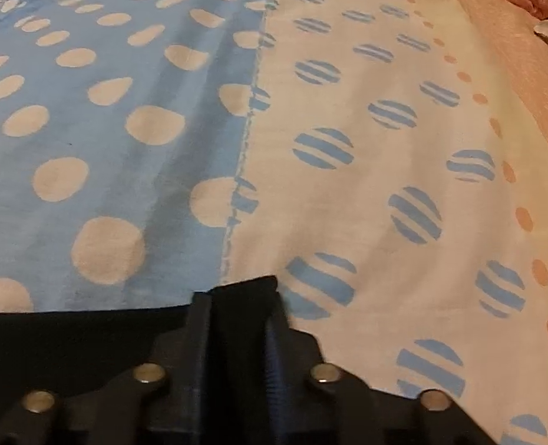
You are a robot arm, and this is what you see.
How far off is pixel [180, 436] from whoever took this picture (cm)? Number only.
6.0
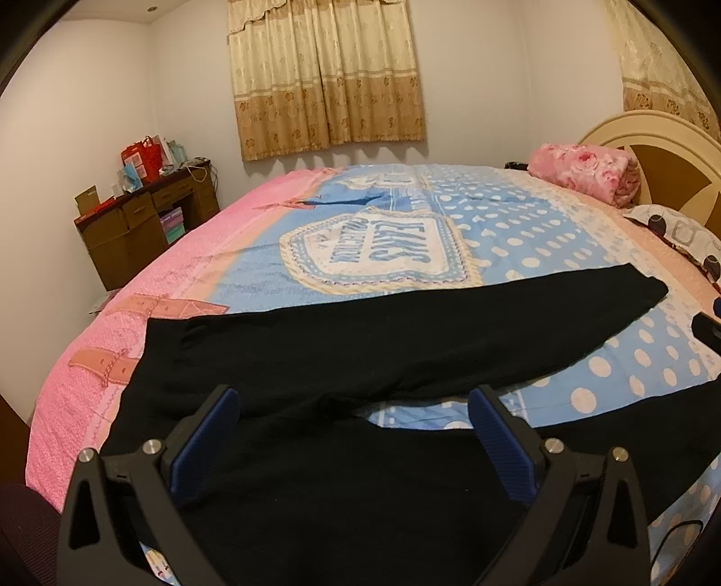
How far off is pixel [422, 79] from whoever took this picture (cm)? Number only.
150.7
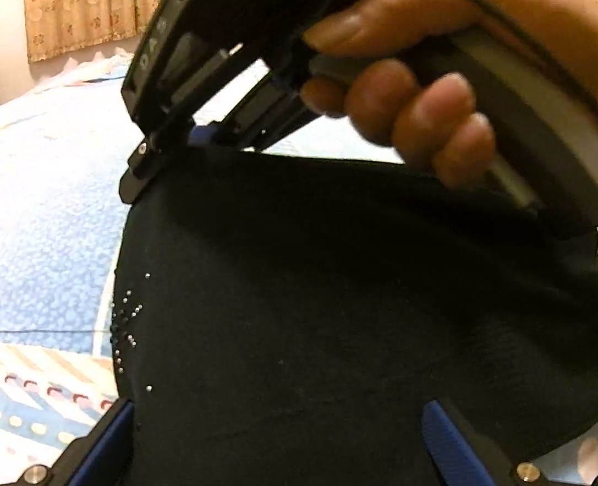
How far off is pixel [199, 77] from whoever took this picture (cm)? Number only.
10.9
